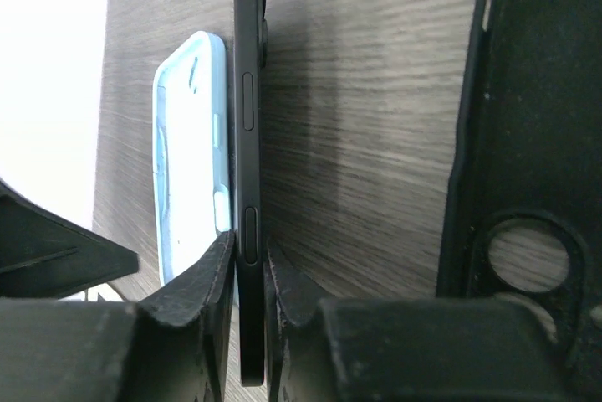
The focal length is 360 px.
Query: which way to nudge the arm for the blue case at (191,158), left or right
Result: left
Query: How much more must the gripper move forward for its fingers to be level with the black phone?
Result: 3.4 cm
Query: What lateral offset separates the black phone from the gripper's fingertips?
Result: 0.2 cm right
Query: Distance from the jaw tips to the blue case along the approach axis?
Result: 7.5 cm
